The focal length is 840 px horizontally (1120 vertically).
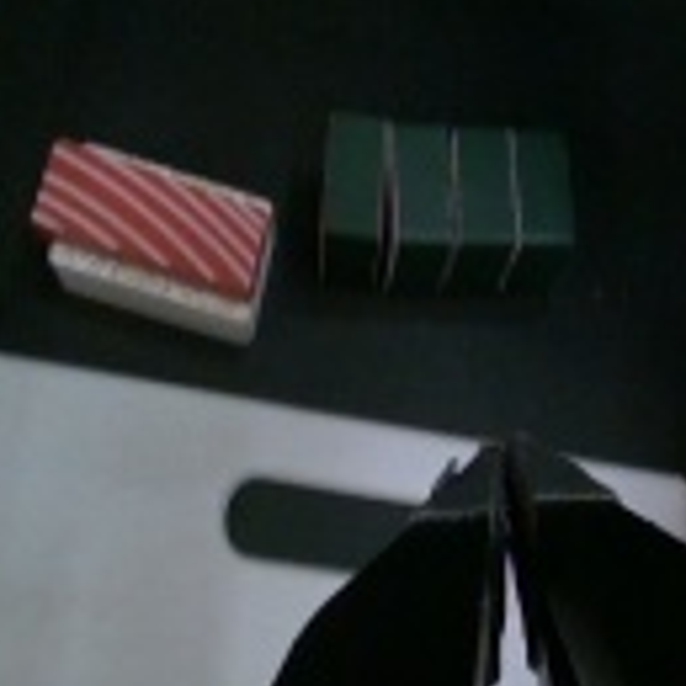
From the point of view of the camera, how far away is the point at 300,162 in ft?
1.105

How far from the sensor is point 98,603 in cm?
29.0

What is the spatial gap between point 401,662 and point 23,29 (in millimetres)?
316

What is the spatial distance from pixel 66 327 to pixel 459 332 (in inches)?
5.67

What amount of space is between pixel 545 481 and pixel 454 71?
0.256 metres

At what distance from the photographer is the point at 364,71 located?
0.350m

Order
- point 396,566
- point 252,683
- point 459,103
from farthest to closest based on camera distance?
point 459,103
point 252,683
point 396,566

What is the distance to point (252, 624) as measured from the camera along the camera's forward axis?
0.290 meters

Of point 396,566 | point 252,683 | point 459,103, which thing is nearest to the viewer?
point 396,566

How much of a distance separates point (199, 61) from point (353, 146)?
0.077 metres

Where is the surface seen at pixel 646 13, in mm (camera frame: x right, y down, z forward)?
(138, -113, 368)

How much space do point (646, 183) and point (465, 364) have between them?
0.342ft

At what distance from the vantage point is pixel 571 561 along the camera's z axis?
0.096 meters

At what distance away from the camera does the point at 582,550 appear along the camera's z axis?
0.320 ft

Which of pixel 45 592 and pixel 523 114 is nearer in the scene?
pixel 45 592

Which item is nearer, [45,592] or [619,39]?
[45,592]

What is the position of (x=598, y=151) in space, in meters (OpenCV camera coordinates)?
(0.110, -0.062, 0.349)

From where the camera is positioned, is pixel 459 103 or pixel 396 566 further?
pixel 459 103

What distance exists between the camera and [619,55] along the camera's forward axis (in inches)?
14.22

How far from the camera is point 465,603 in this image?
8.9 cm

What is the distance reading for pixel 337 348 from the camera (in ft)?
1.044

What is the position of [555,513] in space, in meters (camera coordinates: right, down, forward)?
(0.029, 0.017, 0.108)

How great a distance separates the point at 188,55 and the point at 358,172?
8.7 cm
